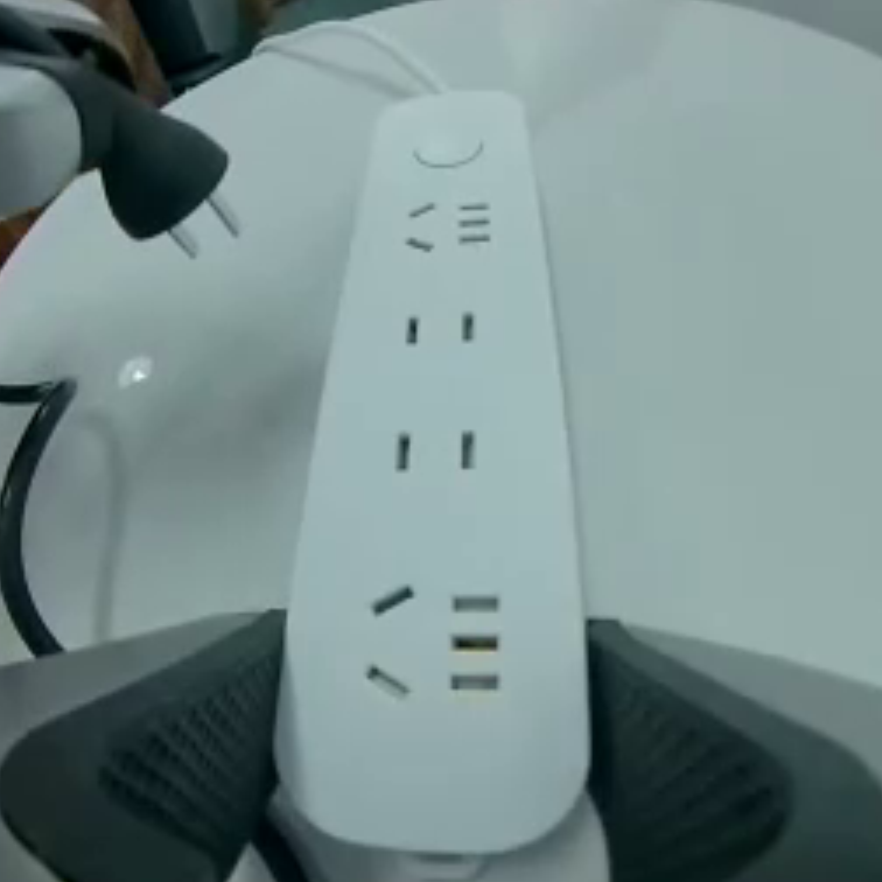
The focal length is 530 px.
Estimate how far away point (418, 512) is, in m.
0.096
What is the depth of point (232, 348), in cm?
16.4
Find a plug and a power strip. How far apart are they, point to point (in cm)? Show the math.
Plug: pixel (159, 169), depth ≈ 9.2 cm
Power strip: pixel (439, 421), depth ≈ 10.2 cm
Offset across the image ≈ 7.4 cm
Depth offset = 10.2 - 9.2 = 1.0 cm
Total distance = sqrt(offset across the image^2 + depth offset^2) = sqrt(7.4^2 + 1.0^2) = 7.5 cm
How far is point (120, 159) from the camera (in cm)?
8.9
